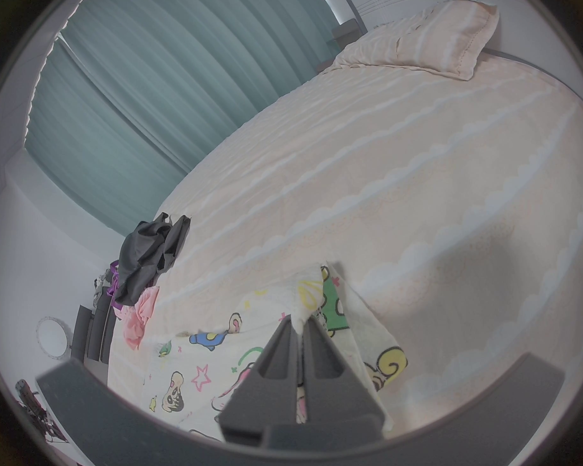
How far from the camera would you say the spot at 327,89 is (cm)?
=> 40.3 centimeters
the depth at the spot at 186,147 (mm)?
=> 1190 millimeters
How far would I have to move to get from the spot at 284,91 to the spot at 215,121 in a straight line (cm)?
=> 59.0 centimeters
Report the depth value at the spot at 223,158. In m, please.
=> 0.595 meters
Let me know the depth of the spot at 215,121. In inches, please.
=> 43.2 inches
